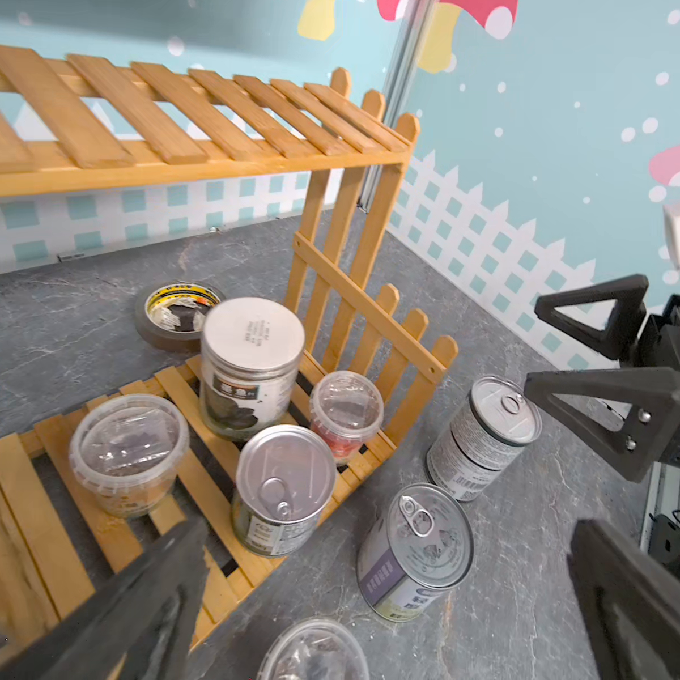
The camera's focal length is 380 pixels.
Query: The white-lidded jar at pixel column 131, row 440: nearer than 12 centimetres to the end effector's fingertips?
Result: no
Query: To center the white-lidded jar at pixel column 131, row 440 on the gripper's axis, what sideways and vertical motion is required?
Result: left: 17.8 centimetres, then down: 9.8 centimetres
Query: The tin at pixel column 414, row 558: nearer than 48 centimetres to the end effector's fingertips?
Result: yes
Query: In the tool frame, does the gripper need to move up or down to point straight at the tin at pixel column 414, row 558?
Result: down
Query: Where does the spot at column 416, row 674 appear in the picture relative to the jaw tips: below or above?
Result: below
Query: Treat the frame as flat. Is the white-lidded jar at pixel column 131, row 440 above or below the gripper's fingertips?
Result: above
